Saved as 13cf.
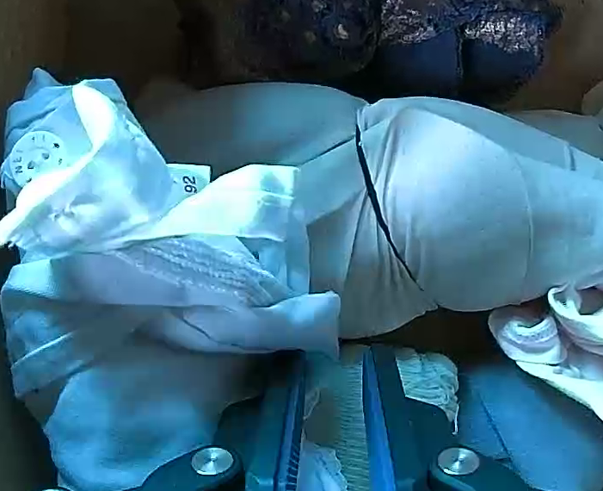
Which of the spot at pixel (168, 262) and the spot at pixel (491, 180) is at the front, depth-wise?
That's the spot at pixel (168, 262).
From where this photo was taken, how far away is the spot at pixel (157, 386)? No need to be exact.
Looks like 93 millimetres.
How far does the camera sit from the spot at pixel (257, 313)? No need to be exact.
That's 92 millimetres.
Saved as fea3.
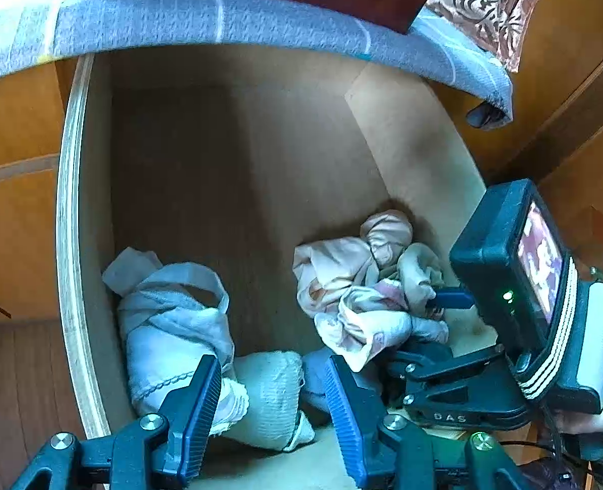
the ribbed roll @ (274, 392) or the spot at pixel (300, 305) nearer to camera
Closer: the ribbed roll @ (274, 392)
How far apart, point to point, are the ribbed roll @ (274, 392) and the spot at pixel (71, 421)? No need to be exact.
roughly 725 millimetres
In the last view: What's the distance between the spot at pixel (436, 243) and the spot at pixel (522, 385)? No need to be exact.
About 184 millimetres.
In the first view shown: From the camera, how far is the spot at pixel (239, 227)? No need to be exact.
Close to 89 millimetres.
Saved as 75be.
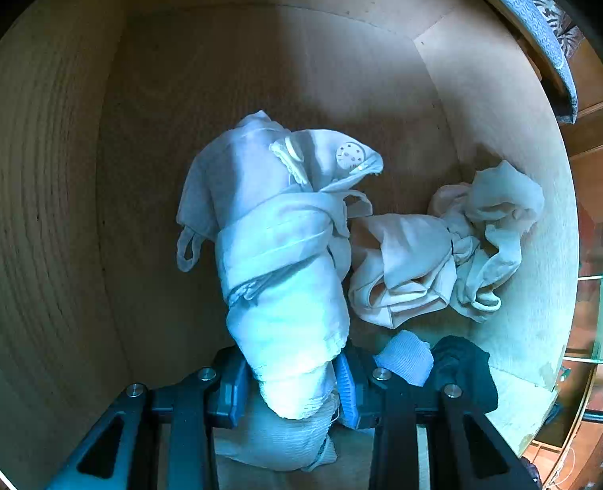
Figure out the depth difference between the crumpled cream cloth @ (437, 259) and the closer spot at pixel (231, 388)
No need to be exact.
The crumpled cream cloth @ (437, 259) is 150 millimetres farther back.
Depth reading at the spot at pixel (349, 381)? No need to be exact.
Estimated at 77 millimetres.
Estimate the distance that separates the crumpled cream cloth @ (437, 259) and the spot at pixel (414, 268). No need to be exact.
37 millimetres
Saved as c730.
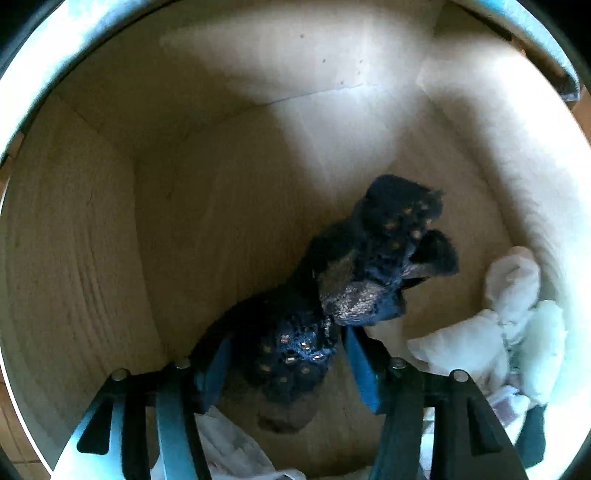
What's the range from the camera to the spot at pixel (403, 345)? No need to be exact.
About 153 millimetres.
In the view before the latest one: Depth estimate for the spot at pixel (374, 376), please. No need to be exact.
75 millimetres.
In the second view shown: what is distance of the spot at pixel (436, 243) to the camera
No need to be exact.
283 millimetres.
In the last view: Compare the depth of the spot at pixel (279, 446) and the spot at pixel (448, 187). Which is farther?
The spot at pixel (448, 187) lies farther out.
